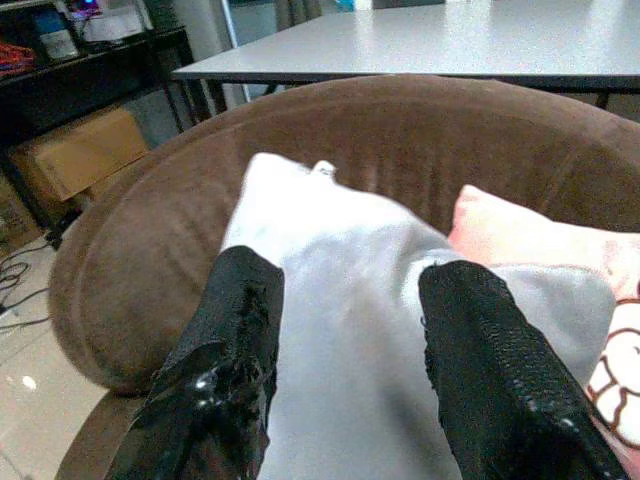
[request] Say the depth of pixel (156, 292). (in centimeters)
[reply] 59.2 centimeters
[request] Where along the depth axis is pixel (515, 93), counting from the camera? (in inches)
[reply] 19.9 inches
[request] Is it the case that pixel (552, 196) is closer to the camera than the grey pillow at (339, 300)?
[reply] nope
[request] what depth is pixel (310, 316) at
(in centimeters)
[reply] 18.3 centimeters
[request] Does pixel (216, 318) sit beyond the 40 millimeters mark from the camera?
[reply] yep
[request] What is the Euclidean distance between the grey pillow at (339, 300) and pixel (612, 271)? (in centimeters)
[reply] 22.4 centimeters
